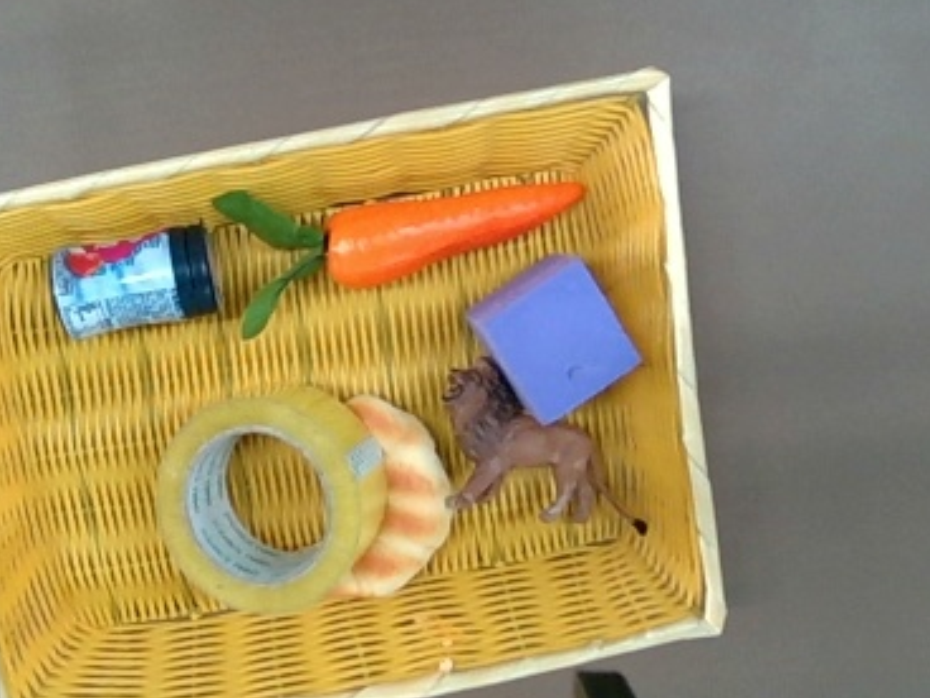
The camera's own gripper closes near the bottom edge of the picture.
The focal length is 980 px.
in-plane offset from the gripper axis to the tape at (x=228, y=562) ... left 0.054 m, down 0.096 m
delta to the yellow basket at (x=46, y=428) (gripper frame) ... left 0.160 m, down 0.035 m, forward 0.380 m
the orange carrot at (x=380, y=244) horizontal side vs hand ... right
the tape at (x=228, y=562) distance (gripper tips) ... 0.353 m
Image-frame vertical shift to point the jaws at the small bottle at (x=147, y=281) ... up
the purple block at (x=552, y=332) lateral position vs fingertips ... right 0.109 m
